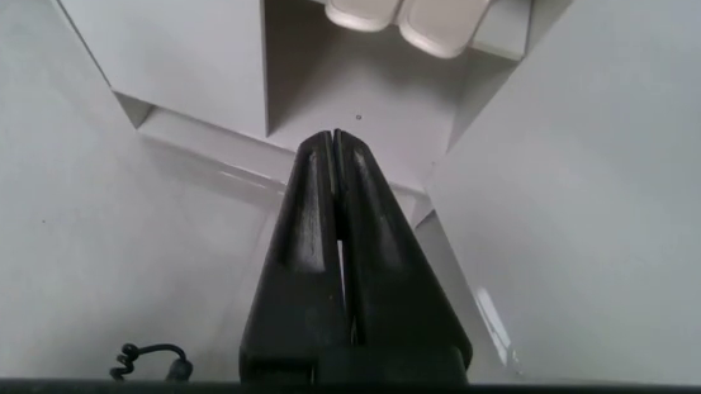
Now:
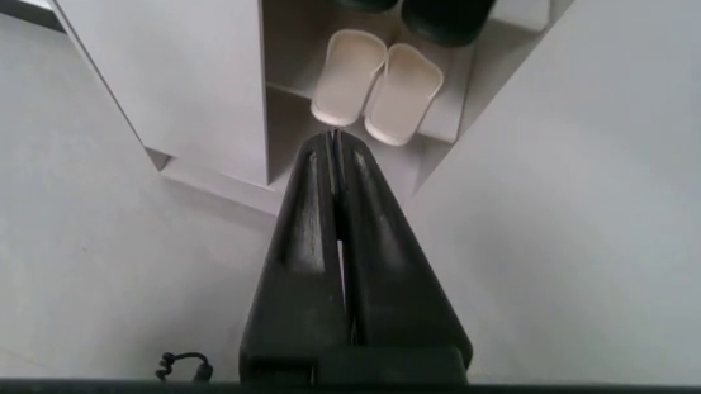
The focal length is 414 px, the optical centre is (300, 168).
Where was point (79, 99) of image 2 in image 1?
[46, 51]
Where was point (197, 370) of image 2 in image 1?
[170, 367]
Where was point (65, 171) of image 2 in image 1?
[25, 132]
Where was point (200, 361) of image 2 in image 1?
[176, 356]
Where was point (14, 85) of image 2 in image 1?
out of view
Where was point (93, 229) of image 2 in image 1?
[54, 199]
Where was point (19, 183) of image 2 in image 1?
out of view
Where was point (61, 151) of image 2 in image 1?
[22, 109]
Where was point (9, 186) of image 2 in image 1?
out of view
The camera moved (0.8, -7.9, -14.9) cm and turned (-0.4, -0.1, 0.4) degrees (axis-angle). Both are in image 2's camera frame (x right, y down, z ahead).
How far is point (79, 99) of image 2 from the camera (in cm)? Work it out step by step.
In image 1: (46, 51)
Lens distortion: small
Corrected for the turn = (46, 51) rotated by (0.4, 0.1, -0.4) degrees = (46, 50)
Parallax in y = 50 - 99 = -49 px
Pixels from centre = 50 - 168 = -118 px
Depth = (focal length * move down - pixels from centre * move ahead) / parallax = (414 * (-7.9) - (-118) * (-14.9)) / (-49) = (-3270.6 - 1758.2) / (-49) = -5028.8 / (-49) = 102.6 cm
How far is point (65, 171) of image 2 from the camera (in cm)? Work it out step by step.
In image 1: (25, 132)
Lens distortion: small
Corrected for the turn = (25, 132) rotated by (0.4, 0.1, -0.4) degrees = (26, 131)
Parallax in y = 131 - 171 = -40 px
Pixels from centre = 131 - 168 = -37 px
Depth = (focal length * move down - pixels from centre * move ahead) / parallax = (414 * (-7.9) - (-37) * (-14.9)) / (-40) = (-3270.6 - 551.3) / (-40) = -3821.9 / (-40) = 95.5 cm
